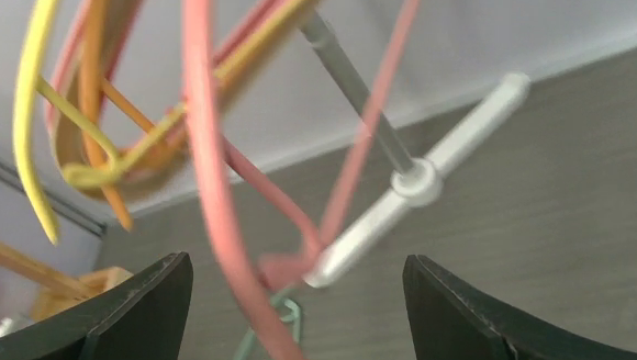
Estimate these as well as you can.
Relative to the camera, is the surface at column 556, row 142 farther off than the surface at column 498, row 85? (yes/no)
no
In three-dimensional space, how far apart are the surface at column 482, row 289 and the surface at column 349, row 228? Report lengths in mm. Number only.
189
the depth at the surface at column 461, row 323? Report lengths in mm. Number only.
95
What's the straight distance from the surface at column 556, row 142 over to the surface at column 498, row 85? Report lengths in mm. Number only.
135
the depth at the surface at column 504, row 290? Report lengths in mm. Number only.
484
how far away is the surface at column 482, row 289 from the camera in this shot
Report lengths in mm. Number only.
498
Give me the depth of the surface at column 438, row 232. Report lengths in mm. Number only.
564
